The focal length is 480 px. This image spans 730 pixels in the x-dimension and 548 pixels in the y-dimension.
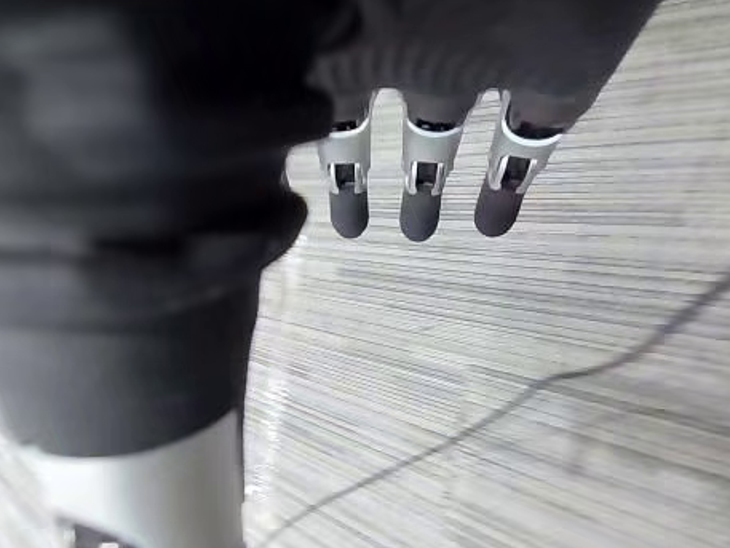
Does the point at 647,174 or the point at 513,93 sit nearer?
the point at 513,93

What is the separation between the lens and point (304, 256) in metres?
0.88

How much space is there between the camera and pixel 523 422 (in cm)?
62.5

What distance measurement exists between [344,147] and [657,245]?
539 mm

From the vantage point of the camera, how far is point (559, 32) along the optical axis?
74mm

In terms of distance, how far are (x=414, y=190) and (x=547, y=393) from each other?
1.714 ft

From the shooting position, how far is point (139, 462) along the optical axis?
62mm

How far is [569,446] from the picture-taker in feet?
1.94

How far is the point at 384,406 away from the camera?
0.75 meters

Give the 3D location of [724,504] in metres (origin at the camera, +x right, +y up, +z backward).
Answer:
(0.375, -0.240, -0.499)

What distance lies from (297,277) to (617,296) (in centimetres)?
51.7

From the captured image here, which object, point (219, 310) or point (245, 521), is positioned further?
point (245, 521)

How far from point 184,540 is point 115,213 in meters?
0.05

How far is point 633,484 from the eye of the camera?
0.55m

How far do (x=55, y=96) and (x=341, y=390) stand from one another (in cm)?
78.6

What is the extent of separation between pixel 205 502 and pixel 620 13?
0.09m

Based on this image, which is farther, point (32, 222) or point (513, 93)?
point (513, 93)

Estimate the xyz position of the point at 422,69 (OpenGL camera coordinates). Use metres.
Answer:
(0.009, 0.031, -0.078)

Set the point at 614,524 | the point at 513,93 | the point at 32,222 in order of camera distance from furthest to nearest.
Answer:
the point at 614,524, the point at 513,93, the point at 32,222

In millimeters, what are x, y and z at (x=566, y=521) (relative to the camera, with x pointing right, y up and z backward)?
(247, -304, -580)

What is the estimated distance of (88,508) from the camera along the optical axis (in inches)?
2.50

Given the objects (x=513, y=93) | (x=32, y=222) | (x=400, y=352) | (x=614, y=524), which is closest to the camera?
(x=32, y=222)

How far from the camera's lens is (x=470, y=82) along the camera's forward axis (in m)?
0.08
